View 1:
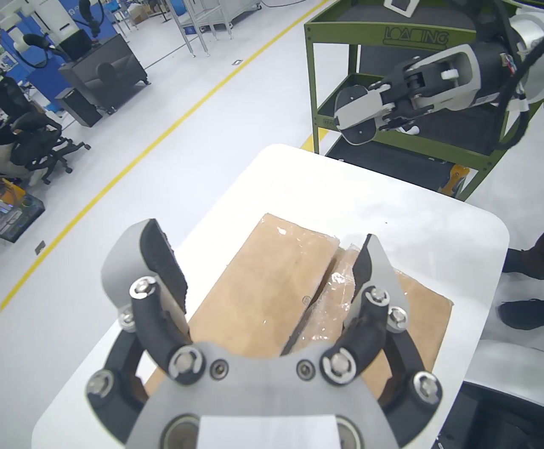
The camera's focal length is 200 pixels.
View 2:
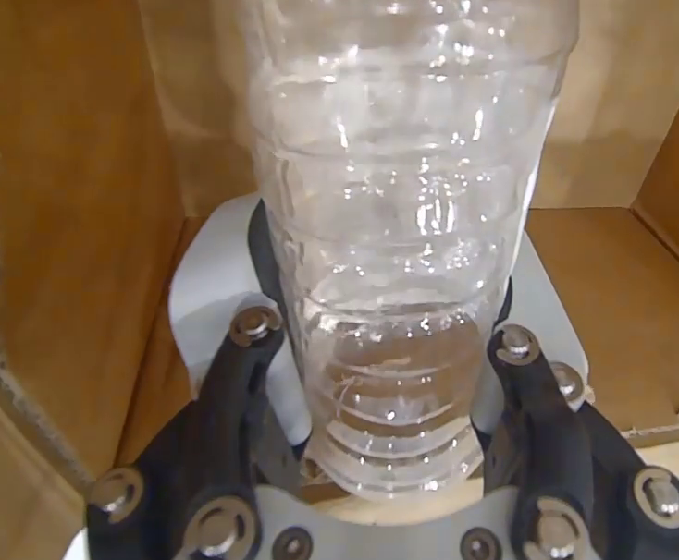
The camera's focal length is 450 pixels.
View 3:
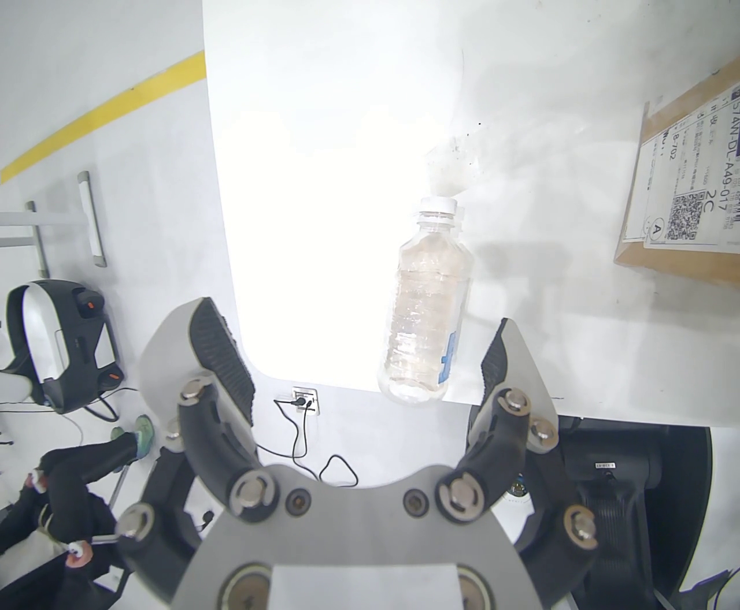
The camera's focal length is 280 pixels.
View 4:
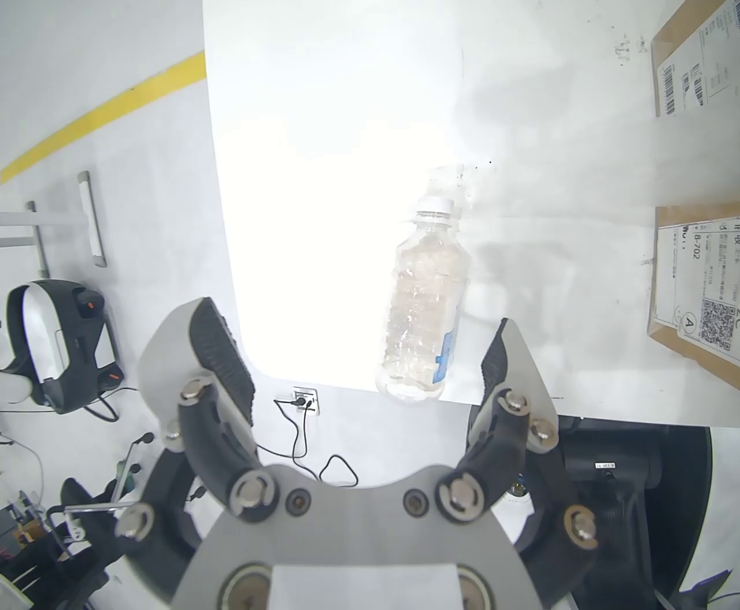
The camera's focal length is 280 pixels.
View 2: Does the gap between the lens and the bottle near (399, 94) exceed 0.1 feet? yep
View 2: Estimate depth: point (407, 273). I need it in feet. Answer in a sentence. The range from the camera to point (407, 273) is 0.3 feet.
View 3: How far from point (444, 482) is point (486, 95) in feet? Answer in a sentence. The direct distance between point (486, 95) and point (444, 482) works out to 0.9 feet.
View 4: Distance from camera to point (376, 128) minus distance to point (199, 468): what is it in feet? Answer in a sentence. From the viewpoint, point (376, 128) is farther than point (199, 468) by approximately 0.6 feet.
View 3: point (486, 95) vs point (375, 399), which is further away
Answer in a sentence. Of the two, point (486, 95) and point (375, 399), the farther is point (375, 399).
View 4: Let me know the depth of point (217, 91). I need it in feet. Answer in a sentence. The image puts point (217, 91) at a depth of 1.0 feet.
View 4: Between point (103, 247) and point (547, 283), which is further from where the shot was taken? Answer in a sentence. From the camera's viewpoint, the farther of point (547, 283) and point (103, 247) is point (103, 247).
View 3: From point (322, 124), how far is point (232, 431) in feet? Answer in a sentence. Point (322, 124) and point (232, 431) are 1.0 feet apart.
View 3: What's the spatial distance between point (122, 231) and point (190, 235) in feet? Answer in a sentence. The real-world distance between point (122, 231) and point (190, 235) is approximately 1.5 feet.
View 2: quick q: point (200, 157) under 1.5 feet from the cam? yep
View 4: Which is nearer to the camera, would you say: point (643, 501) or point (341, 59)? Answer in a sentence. Depth-wise, of point (643, 501) and point (341, 59), the nearer is point (341, 59).
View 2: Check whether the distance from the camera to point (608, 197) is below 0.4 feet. nope
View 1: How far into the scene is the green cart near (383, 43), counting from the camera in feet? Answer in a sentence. Relative to the camera, the green cart near (383, 43) sits at a depth of 1.7 feet.
